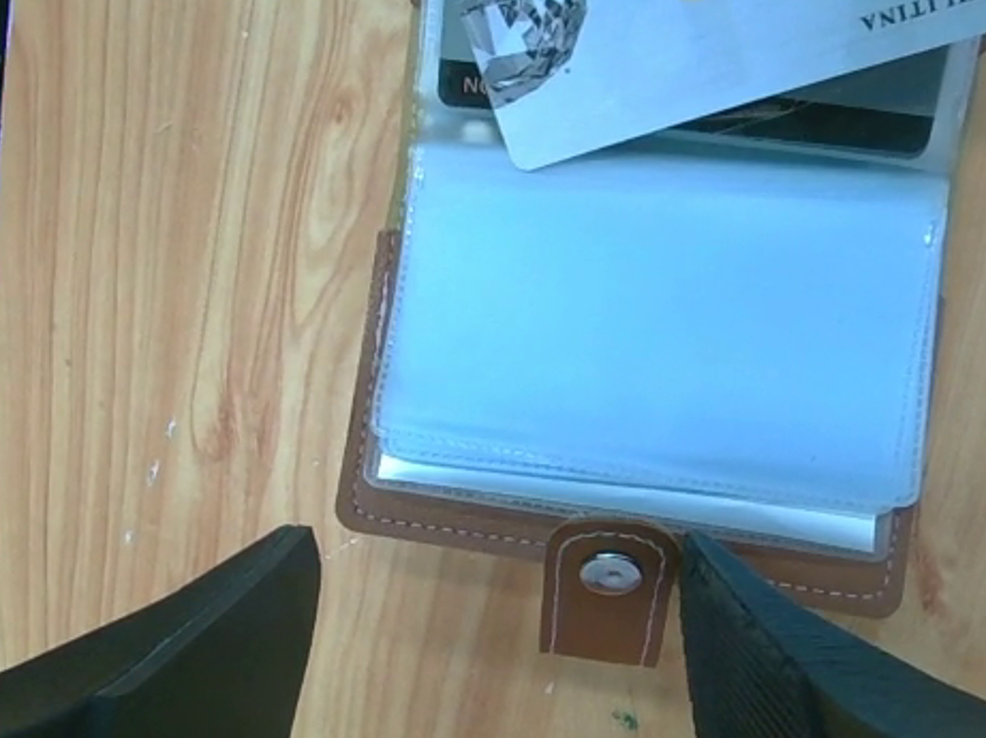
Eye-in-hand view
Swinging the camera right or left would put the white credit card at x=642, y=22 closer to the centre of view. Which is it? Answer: right
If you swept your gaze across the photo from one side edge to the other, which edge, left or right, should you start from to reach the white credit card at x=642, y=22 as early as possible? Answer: right
